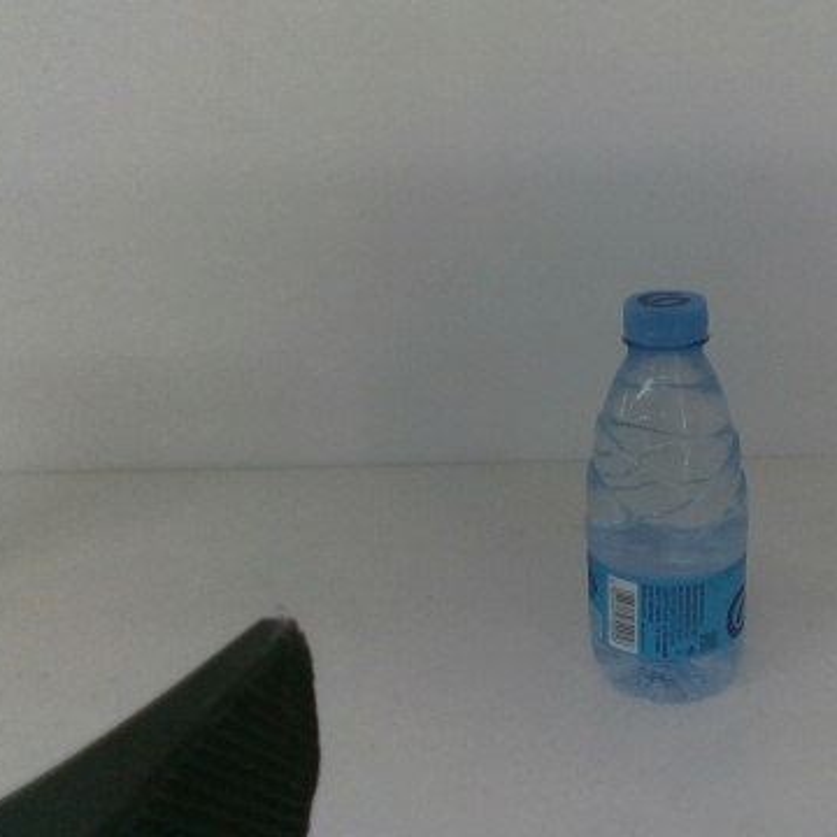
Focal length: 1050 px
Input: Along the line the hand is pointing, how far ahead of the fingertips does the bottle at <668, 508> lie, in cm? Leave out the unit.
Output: 25.9
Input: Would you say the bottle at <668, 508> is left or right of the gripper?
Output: right
